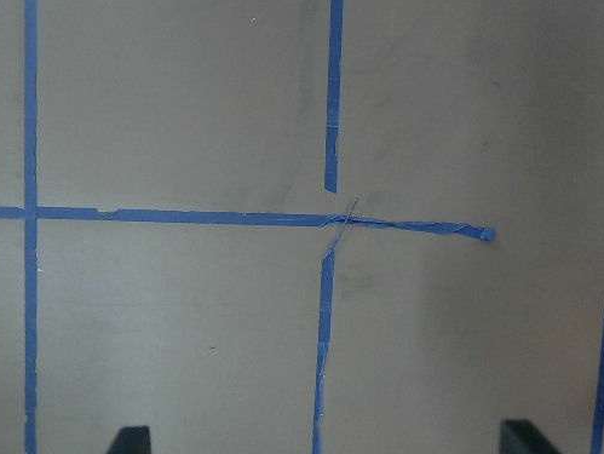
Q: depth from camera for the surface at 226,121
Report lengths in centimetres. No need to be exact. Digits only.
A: 46
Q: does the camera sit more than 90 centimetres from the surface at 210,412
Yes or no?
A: no
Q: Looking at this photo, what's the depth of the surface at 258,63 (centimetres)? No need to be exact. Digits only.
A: 45
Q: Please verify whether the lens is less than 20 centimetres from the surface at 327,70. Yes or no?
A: no
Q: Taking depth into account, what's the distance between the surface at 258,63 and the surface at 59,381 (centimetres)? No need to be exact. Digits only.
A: 32
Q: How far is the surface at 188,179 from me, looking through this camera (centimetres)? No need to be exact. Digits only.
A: 46
